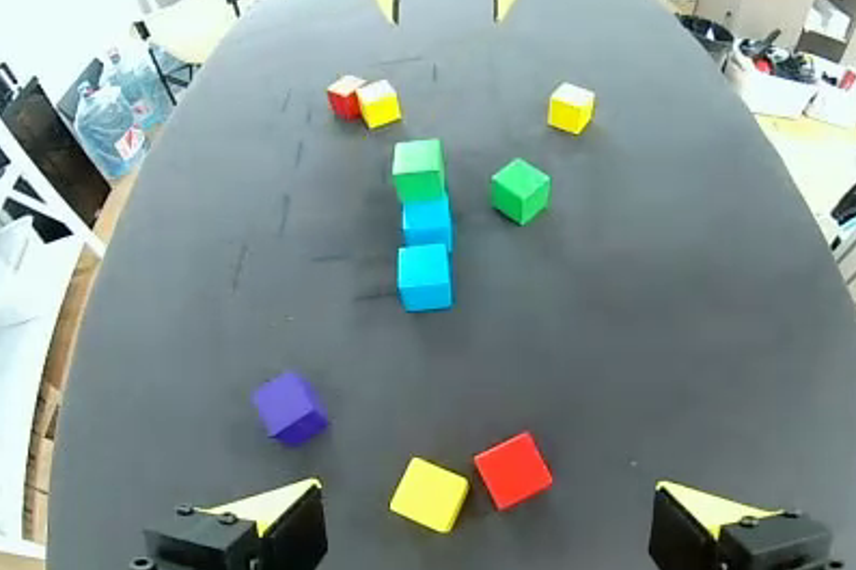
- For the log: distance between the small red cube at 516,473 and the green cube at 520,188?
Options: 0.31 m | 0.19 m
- 0.19 m
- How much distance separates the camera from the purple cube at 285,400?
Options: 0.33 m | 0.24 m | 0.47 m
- 0.24 m
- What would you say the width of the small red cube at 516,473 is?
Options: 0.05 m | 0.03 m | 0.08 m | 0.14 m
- 0.03 m
